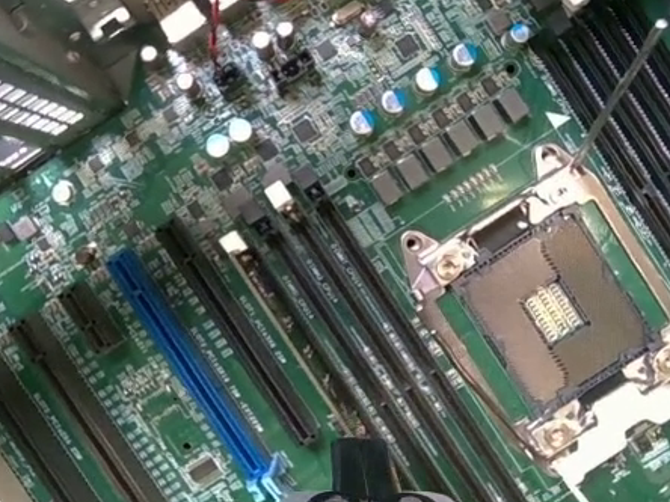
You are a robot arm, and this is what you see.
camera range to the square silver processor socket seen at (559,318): 21 centimeters
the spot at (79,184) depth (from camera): 21 centimeters
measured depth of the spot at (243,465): 20 centimeters
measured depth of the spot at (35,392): 21 centimeters
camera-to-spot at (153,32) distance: 20 centimeters
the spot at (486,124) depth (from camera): 20 centimeters
